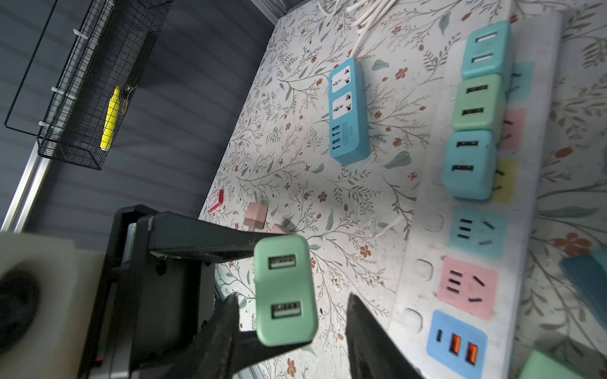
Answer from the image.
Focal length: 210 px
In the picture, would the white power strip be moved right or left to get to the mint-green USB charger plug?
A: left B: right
A
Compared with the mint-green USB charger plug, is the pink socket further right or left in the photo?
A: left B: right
B
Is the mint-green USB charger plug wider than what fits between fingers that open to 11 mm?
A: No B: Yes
B
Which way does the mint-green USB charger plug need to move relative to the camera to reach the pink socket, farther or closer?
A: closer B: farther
B
